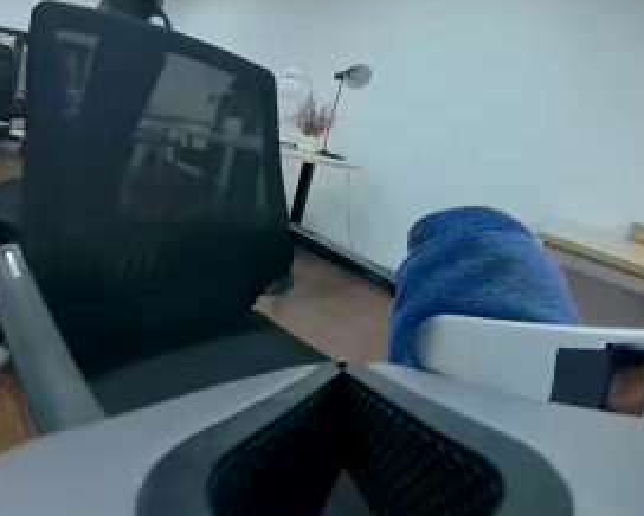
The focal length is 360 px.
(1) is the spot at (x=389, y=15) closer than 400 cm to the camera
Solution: Yes.
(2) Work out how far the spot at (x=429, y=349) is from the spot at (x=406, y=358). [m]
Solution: 0.016 m.
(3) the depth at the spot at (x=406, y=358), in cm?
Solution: 15.5 cm.
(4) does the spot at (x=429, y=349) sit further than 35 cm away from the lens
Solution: No.
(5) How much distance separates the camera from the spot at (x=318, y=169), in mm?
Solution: 2649 mm.
